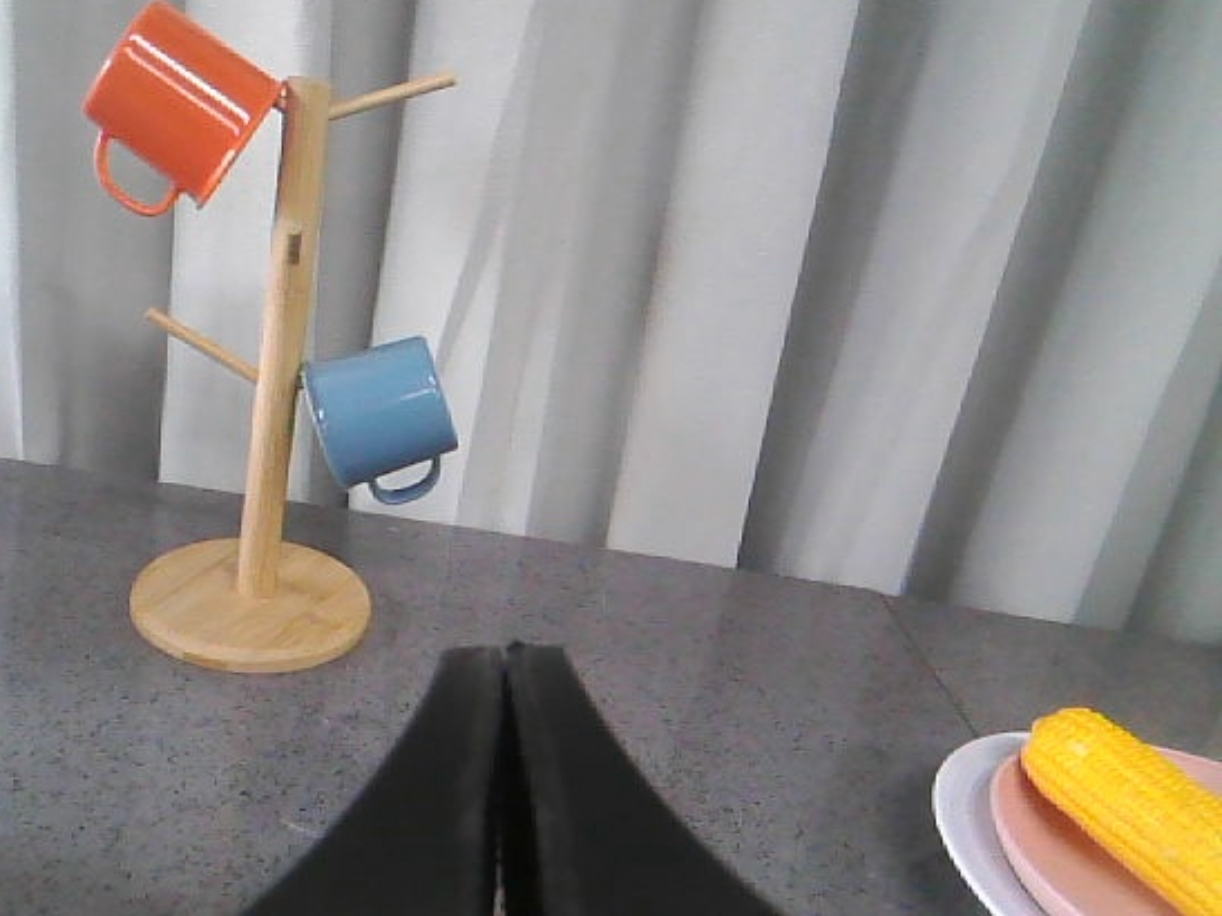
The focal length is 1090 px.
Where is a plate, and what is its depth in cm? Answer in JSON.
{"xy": [966, 776], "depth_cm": 52.7}
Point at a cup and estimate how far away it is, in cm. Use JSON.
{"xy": [177, 94], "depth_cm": 48.4}
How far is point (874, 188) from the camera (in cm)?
69.0
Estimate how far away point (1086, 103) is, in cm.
67.7
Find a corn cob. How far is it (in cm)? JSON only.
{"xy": [1129, 798], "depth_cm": 47.9}
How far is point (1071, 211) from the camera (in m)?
0.706
